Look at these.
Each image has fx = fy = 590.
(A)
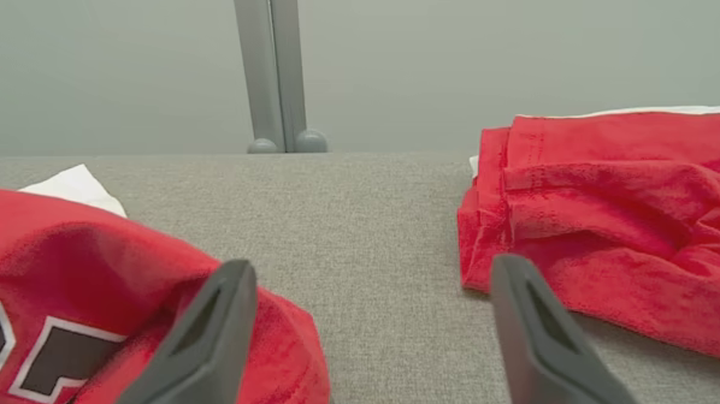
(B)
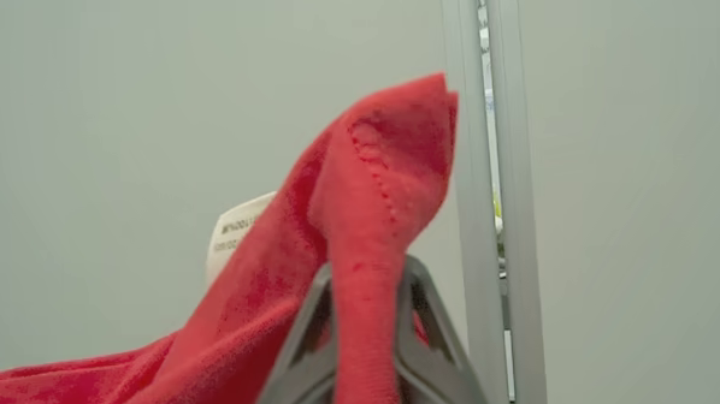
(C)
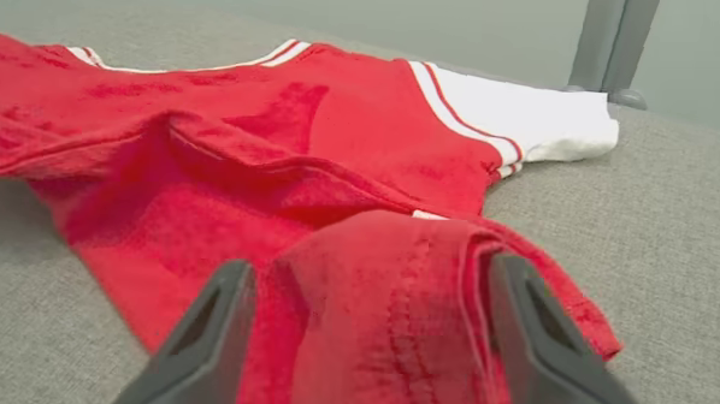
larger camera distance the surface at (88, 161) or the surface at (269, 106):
The surface at (269, 106).
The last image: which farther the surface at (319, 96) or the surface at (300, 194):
The surface at (319, 96).
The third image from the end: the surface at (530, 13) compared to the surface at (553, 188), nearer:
The surface at (553, 188).
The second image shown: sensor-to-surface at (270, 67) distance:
26.6 inches.
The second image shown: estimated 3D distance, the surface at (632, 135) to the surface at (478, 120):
5.6 inches.
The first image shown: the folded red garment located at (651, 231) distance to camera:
10.3 inches.
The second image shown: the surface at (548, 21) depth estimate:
22.7 inches.
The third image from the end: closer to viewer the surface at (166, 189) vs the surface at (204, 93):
The surface at (166, 189).
